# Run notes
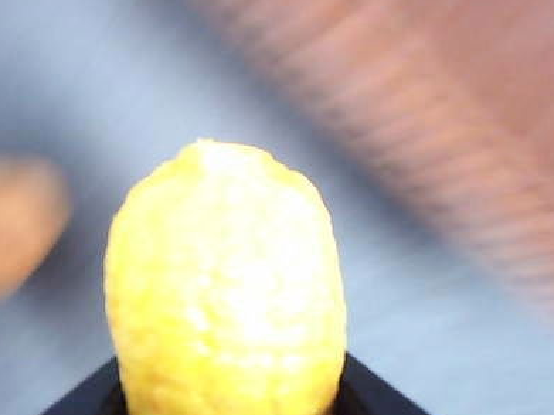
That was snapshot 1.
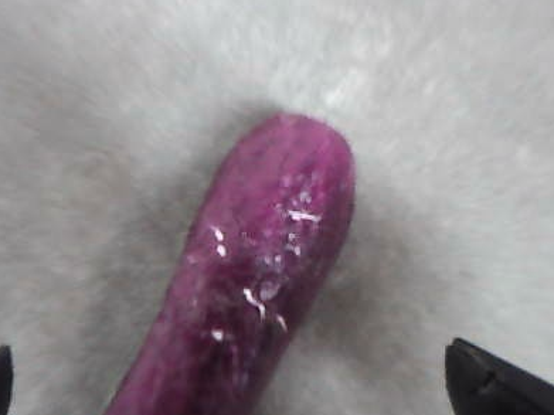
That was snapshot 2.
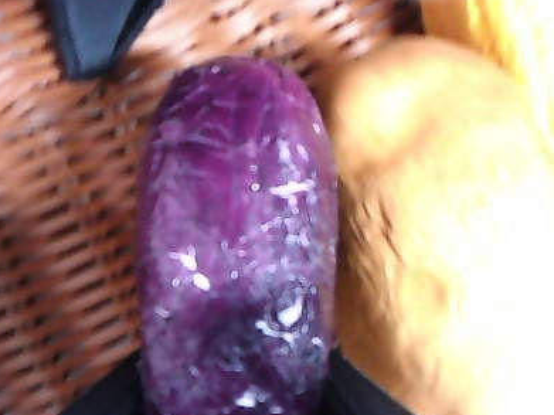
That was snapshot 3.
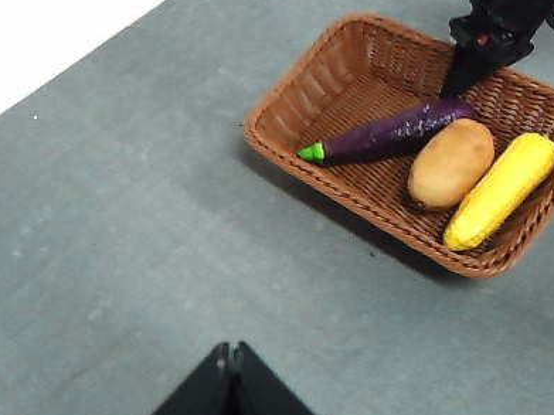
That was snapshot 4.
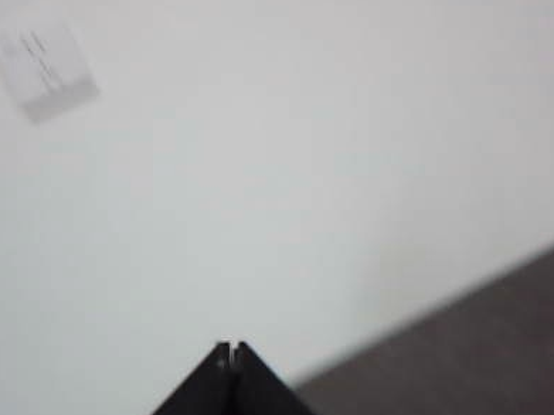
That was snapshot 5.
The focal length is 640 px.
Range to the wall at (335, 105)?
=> Approximately 80.9 cm.
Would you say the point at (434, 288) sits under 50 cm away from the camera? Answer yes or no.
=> No.
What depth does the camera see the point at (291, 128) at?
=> Roughly 79.6 cm from the viewpoint.
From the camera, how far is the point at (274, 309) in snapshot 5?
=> 84.1 cm or so.
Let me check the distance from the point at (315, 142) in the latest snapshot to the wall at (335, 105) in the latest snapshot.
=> approx 5.1 cm
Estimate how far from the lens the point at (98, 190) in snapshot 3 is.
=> 17.4 cm, roughly.
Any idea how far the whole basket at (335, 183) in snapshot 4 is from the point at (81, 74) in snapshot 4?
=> Best guess: 45.1 cm.
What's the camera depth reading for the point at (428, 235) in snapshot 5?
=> 89.4 cm.
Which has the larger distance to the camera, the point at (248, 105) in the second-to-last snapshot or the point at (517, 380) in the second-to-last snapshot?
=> The point at (248, 105) in the second-to-last snapshot is further away.
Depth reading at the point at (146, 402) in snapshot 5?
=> 80.2 cm or so.
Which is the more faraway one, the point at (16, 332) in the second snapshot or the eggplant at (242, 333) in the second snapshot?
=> That's the point at (16, 332) in the second snapshot.
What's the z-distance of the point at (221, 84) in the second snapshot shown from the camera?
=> Around 22.3 cm.
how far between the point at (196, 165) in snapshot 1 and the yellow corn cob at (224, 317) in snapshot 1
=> Roughly 2.8 cm.
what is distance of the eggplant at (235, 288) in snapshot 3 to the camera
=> Roughly 9.0 cm from the viewpoint.
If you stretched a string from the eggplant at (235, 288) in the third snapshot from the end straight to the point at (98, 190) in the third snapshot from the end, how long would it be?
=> I'd say 9.5 cm.
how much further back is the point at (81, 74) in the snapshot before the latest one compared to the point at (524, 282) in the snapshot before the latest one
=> The point at (81, 74) in the snapshot before the latest one sits 29.0 cm further back.
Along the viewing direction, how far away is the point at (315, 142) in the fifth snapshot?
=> Around 81.1 cm.
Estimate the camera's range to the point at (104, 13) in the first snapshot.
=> I'd estimate 38.2 cm.
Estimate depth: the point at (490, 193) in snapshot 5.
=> Approximately 91.0 cm.
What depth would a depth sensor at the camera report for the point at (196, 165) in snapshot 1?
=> Maybe 11.3 cm.
